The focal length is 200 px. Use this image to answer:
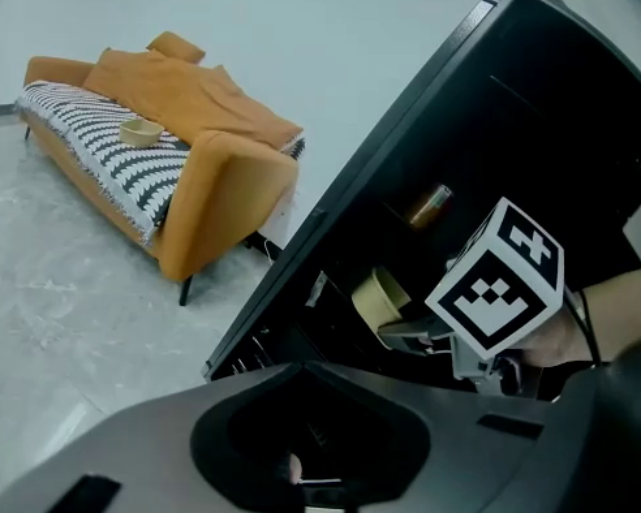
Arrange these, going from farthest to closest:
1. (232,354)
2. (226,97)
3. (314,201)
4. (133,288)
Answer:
(314,201), (226,97), (133,288), (232,354)

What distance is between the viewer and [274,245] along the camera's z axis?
109.4 centimetres

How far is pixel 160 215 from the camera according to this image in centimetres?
34.4

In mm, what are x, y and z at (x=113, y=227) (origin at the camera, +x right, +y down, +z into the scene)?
(-802, -135, 531)

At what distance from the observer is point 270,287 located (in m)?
0.279

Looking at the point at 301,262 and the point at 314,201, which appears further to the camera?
the point at 314,201

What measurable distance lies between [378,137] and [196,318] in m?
0.673

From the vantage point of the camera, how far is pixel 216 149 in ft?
0.999

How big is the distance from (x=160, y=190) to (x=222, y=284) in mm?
470

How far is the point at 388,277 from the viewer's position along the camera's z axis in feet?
1.143

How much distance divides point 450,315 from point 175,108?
1060 mm

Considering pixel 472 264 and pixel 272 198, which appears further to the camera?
pixel 272 198

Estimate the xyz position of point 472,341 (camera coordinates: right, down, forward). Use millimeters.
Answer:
(104, 55, 111)

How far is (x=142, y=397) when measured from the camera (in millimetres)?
285

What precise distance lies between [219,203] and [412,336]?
0.425 metres

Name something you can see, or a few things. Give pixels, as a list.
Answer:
- marble floor (8, 305)

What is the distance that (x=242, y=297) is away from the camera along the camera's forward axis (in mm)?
759

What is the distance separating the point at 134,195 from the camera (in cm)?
32.9
